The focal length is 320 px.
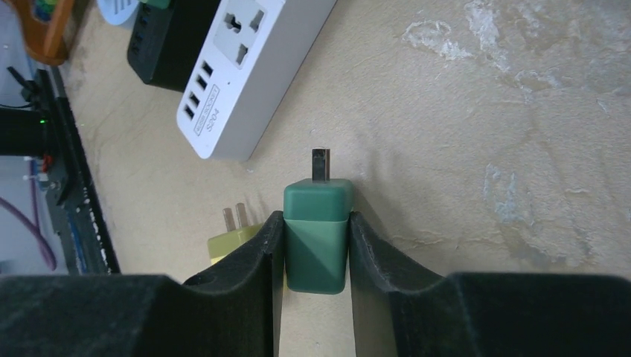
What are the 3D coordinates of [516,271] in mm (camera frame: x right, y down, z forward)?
(78, 35, 129)

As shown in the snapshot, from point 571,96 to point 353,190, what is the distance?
9.9 centimetres

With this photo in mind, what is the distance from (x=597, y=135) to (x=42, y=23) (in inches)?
22.12

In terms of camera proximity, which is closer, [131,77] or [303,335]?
[303,335]

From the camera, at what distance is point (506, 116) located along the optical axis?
0.422 ft

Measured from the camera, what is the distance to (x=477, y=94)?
135 millimetres

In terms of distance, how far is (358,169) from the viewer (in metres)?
0.17

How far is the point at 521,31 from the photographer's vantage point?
0.12m

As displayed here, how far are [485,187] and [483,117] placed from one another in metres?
0.03

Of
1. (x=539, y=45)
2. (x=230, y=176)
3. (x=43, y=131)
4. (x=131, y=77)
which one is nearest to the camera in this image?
(x=539, y=45)

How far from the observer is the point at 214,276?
0.250 feet

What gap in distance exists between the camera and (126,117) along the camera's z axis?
1.078ft

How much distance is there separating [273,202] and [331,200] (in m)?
0.09

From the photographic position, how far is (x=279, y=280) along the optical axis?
9.7 cm

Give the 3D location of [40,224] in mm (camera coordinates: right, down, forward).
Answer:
(-432, 62, 491)

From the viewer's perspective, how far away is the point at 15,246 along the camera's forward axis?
591 mm

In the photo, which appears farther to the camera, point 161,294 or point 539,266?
point 539,266
